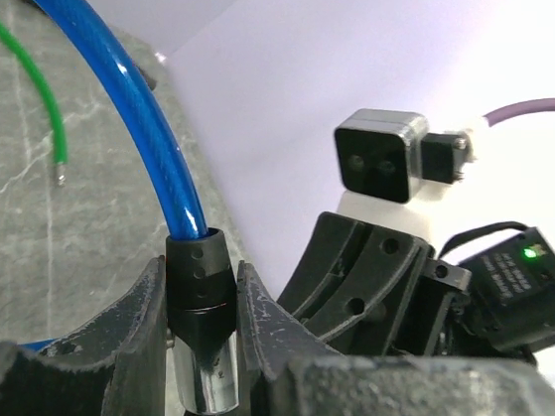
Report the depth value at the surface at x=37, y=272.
approximately 14.6 inches
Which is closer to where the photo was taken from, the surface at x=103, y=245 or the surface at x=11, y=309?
the surface at x=11, y=309
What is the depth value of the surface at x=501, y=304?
approximately 9.8 inches
